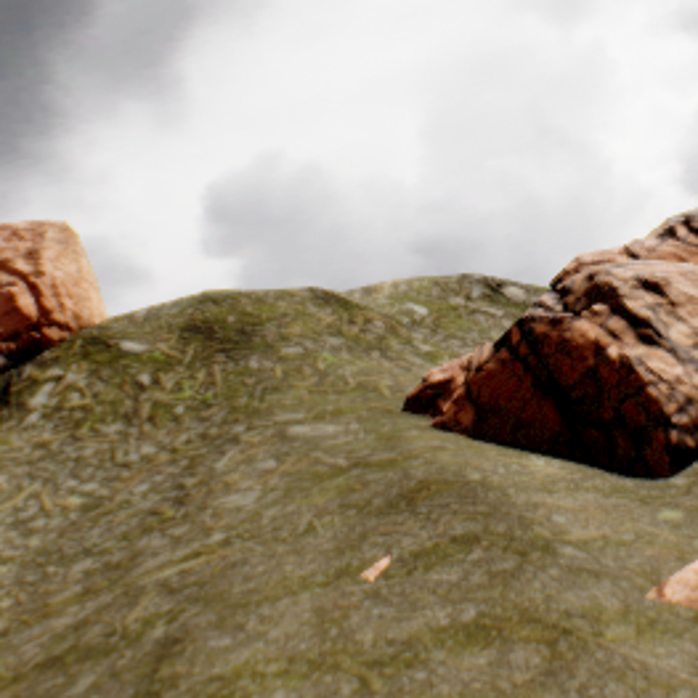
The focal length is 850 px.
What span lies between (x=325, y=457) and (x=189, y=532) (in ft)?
14.7

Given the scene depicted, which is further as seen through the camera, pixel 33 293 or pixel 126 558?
pixel 33 293

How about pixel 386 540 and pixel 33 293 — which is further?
pixel 33 293

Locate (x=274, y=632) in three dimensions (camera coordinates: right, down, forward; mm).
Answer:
(-1095, 5075, 18045)

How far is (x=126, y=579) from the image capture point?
78.7 ft

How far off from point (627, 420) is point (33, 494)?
20.2m

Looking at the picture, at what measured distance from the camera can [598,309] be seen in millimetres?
27022

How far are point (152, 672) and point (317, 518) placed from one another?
6091 millimetres

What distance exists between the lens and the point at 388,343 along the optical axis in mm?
42765

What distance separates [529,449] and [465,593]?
8.94 metres

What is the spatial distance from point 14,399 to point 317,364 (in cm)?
1270

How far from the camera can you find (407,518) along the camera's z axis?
70.4 feet

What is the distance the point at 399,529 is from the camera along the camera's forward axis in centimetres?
2107

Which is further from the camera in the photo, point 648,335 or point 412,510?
point 648,335

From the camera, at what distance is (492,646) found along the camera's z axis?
1545 centimetres

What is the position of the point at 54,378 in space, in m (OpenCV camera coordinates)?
(-12.03, 0.75, 41.30)

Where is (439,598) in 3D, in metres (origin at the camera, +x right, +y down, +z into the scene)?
(1.92, 4.58, 17.47)

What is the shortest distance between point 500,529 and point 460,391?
9866mm

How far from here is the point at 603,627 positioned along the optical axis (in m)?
15.2

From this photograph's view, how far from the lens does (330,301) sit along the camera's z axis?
46878 millimetres

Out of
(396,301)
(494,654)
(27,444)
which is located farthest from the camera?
(396,301)

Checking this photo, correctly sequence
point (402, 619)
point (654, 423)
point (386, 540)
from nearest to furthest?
1. point (402, 619)
2. point (386, 540)
3. point (654, 423)

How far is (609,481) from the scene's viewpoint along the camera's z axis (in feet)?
73.0
